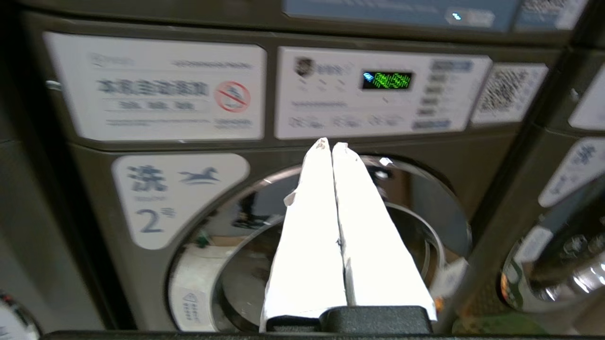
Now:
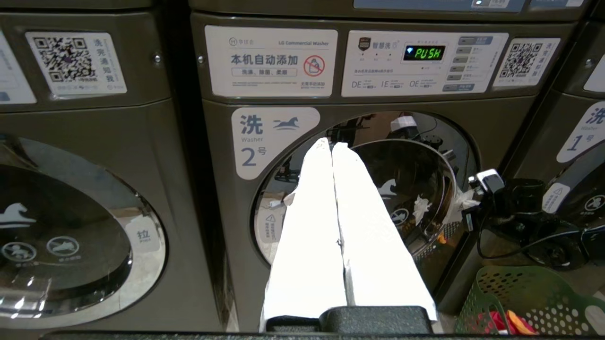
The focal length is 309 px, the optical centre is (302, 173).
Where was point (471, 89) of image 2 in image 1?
[447, 127]
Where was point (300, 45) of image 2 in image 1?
[208, 66]
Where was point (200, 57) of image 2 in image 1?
[50, 81]
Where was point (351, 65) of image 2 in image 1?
[288, 97]
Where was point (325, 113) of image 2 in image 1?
[255, 161]
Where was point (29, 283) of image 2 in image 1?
out of view
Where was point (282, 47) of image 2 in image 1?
[180, 70]
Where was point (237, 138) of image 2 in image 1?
[127, 197]
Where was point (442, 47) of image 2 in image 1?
[410, 73]
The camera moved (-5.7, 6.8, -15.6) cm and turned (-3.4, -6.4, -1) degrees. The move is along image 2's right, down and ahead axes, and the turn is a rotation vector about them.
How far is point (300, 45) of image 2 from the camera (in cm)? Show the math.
In image 1: (208, 66)
Lens distortion: small
Corrected for the turn = (208, 66) rotated by (3.4, 6.4, 1) degrees = (245, 47)
Shift in x = 245 - 300 = -55 px
Pixels from centre = 245 - 302 = -57 px
Depth = (focal length * move right - pixels from centre * move ahead) / shift = (309 * (-5.7) - (-57) * (-15.6)) / (-55) = (-1761.3 - 889.2) / (-55) = -2650.5 / (-55) = 48.2 cm
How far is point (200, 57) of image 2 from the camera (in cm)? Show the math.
In image 1: (50, 81)
Lens distortion: small
Corrected for the turn = (50, 81) rotated by (3.4, 6.4, 1) degrees = (100, 65)
Shift in x = 100 - 200 = -100 px
Pixels from centre = 100 - 302 = -202 px
Depth = (focal length * move right - pixels from centre * move ahead) / shift = (309 * (-5.7) - (-202) * (-15.6)) / (-100) = (-1761.3 - 3151.2) / (-100) = -4912.5 / (-100) = 49.1 cm
